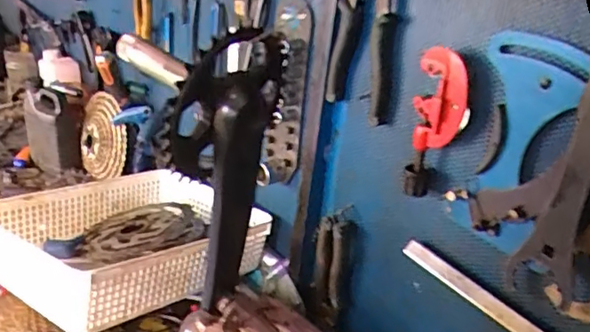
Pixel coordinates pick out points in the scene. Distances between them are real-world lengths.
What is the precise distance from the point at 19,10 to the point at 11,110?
34.0 centimetres

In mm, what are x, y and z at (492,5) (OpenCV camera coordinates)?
(178, -145, 521)

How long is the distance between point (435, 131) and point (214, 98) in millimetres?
244

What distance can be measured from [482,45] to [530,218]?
0.164 m

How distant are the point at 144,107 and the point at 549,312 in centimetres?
73.1

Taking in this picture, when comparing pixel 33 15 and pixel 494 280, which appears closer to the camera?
pixel 494 280

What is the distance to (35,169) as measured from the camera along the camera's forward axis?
1.196m

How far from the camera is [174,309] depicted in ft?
2.527

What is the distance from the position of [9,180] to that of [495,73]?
96.4 centimetres

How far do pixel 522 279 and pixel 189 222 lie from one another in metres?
0.466

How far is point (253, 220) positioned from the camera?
2.638ft

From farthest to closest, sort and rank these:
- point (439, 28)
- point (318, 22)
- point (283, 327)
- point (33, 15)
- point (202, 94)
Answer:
point (33, 15) > point (318, 22) > point (439, 28) > point (283, 327) > point (202, 94)

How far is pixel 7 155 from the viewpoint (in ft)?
4.048

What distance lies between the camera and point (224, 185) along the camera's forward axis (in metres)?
0.442

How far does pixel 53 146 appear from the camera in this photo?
3.751ft

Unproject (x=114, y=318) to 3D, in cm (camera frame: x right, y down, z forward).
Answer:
(-20.5, 17.2, 65.3)

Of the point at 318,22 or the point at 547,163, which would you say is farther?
the point at 318,22

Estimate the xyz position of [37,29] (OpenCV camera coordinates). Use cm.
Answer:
(-63.8, -33.8, 143.2)

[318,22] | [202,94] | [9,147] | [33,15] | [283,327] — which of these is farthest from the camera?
[33,15]

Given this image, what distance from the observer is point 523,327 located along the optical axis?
52.7 centimetres

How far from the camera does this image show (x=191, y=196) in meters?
0.948

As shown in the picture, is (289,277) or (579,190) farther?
(289,277)

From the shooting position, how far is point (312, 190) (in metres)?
0.759
